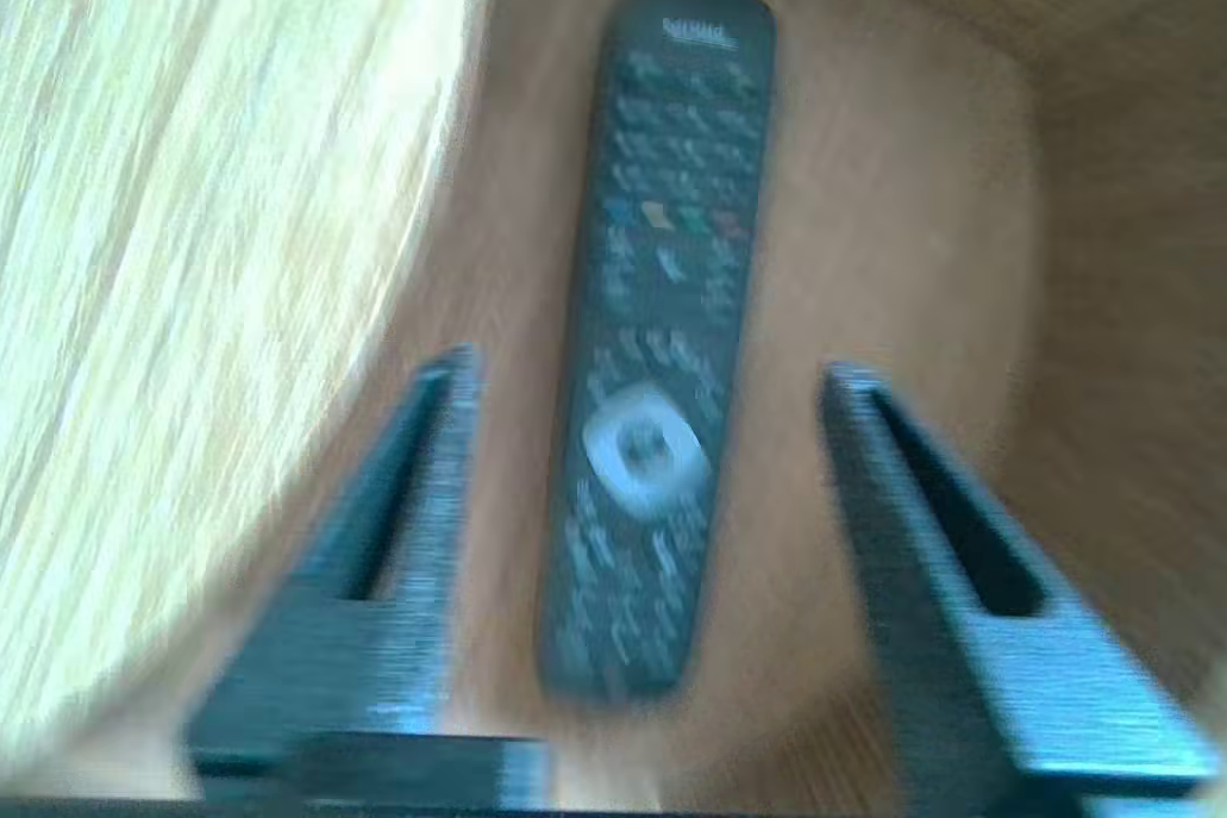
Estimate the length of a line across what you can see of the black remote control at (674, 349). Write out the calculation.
Physical size ≈ 4.6 cm
Endpoints: (568, 336), (738, 357)
Size in the image = sqrt((738 - 568)^2 + (357 - 336)^2) = 171 px
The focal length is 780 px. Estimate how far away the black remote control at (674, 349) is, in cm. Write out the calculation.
Depth = focal length * physical size / size in the image = 780 * 4.6 / 171 = 21.0 cm
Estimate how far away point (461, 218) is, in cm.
21.7
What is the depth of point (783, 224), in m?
0.227
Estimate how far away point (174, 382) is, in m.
0.126
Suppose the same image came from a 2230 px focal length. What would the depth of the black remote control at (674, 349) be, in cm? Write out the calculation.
Depth = focal length * physical size / size in the image = 2230 * 4.6 / 171 = 60.0 cm
